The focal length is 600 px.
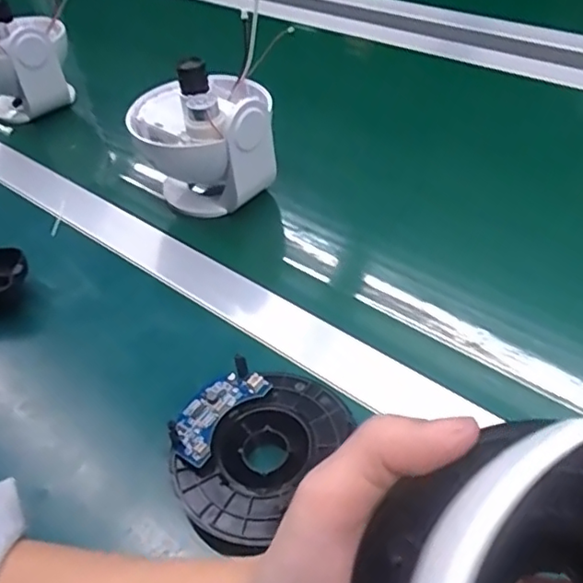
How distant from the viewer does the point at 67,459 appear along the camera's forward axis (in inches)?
13.94

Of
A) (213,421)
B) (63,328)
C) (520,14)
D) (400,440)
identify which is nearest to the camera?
(400,440)

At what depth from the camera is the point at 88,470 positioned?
1.151 ft

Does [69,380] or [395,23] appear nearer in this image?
[69,380]

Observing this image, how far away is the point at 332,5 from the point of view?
0.543 m

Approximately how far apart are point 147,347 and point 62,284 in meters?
0.100

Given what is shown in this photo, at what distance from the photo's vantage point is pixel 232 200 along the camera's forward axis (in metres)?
0.497

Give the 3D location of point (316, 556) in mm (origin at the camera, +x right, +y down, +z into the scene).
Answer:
(7, 73, 164)

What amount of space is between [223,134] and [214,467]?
0.250 metres

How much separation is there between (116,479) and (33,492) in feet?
0.150

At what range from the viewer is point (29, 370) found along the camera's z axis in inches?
16.13

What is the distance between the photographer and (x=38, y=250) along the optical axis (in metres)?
0.482

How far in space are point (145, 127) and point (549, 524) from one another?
420 mm

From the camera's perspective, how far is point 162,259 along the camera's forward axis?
591 mm

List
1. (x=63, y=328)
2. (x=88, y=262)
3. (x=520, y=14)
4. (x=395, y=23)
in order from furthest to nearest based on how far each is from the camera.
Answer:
(x=520, y=14) → (x=395, y=23) → (x=88, y=262) → (x=63, y=328)

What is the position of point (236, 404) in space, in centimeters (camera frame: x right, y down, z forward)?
(-3.2, 6.5, 34.4)

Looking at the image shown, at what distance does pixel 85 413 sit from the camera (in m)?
0.378

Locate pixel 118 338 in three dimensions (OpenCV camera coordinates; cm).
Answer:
(-12.2, 3.3, 42.2)

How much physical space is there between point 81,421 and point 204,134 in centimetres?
22.8

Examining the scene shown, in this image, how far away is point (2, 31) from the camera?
59.2cm

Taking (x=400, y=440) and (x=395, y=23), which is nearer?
(x=400, y=440)

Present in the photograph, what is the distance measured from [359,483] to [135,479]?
217mm

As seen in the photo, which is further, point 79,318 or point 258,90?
point 258,90
